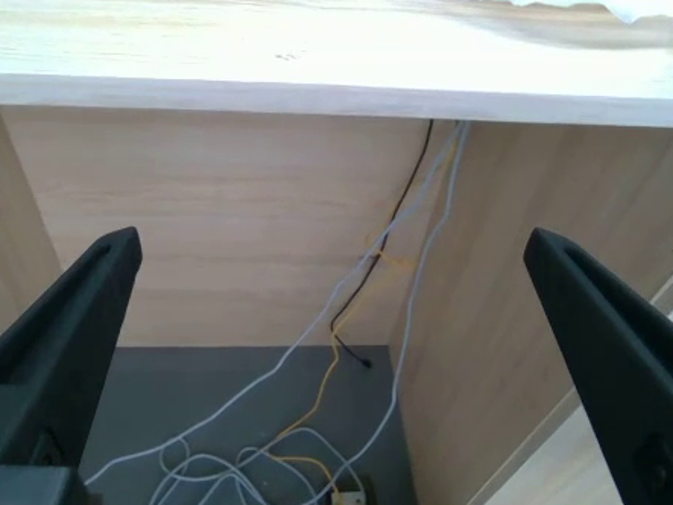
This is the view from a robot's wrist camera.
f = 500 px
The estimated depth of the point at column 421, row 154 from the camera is 884 millimetres.
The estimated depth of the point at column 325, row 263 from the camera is 1057 millimetres.
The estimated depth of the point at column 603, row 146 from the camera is 535 millimetres.
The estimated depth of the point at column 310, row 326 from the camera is 1203 millimetres.
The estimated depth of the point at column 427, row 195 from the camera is 936 millimetres.
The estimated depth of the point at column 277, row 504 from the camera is 1019 millimetres.
